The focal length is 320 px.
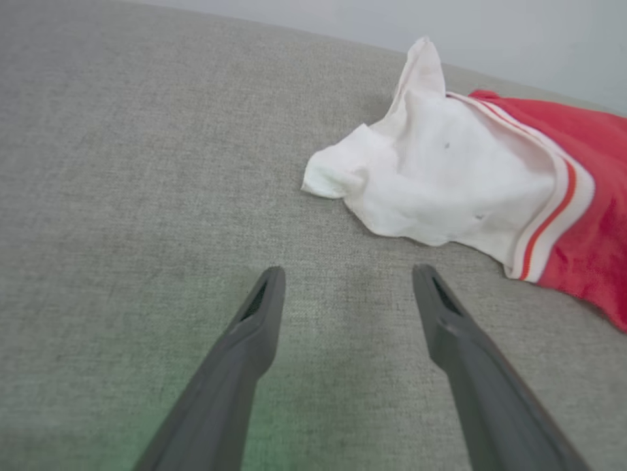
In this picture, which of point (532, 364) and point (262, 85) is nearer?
point (532, 364)

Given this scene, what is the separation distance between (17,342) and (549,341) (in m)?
0.210

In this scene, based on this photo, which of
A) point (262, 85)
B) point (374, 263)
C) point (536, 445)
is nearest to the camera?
point (536, 445)

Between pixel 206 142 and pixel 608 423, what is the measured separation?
0.751ft

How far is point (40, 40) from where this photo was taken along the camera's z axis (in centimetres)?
22.0

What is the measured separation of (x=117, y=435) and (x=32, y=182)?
11.9cm

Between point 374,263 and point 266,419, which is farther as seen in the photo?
point 374,263

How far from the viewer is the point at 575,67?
0.414m

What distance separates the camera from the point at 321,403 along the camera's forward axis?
0.385ft

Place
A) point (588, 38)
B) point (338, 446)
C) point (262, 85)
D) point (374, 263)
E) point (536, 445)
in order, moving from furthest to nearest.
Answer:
point (588, 38) > point (262, 85) > point (374, 263) > point (338, 446) > point (536, 445)

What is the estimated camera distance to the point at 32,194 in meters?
0.152

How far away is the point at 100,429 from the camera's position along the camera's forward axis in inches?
4.27

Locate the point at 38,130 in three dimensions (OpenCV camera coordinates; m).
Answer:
(-0.141, -0.054, 0.174)

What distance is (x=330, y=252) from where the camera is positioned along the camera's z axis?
0.479 ft

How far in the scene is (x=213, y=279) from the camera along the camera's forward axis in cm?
13.5

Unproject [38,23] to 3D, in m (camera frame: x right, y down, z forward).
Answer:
(-0.193, -0.148, 0.230)

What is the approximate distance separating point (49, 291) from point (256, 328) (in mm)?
97

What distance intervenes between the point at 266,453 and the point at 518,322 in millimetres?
116

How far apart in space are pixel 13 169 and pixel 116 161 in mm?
45

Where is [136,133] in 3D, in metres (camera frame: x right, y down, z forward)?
(-0.093, -0.054, 0.176)

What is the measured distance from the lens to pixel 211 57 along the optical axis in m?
0.227

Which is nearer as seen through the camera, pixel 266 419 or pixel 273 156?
pixel 266 419

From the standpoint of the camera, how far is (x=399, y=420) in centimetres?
11.6
